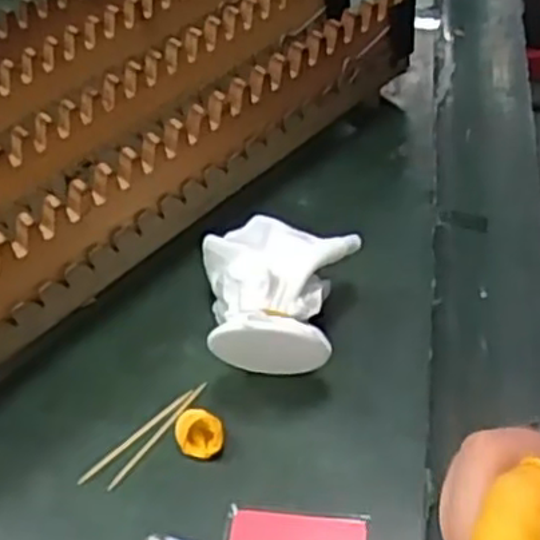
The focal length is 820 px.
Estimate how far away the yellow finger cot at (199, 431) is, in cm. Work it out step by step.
Edges: (199, 408), (199, 460)
Actual size ≈ 2.3 cm
Size in pixels = 460 - 408 = 52 px
Depth = focal length · actual size / size in pixels = 820 · 2.3 / 52 = 36.3 cm
